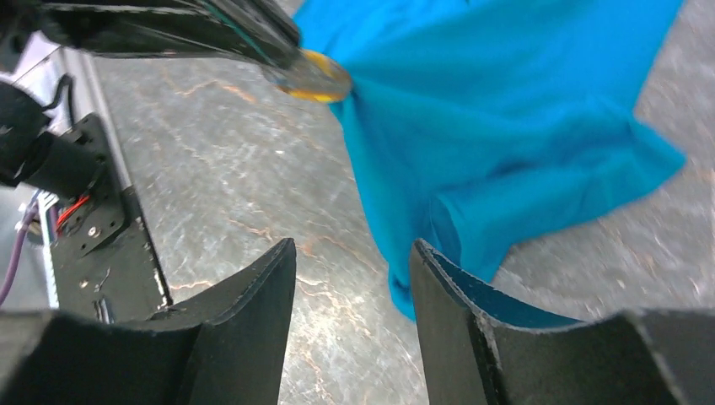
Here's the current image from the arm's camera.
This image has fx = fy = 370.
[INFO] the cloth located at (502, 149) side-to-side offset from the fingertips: Right: 10.5 cm.
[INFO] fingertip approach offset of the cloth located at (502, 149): 10.9 cm.
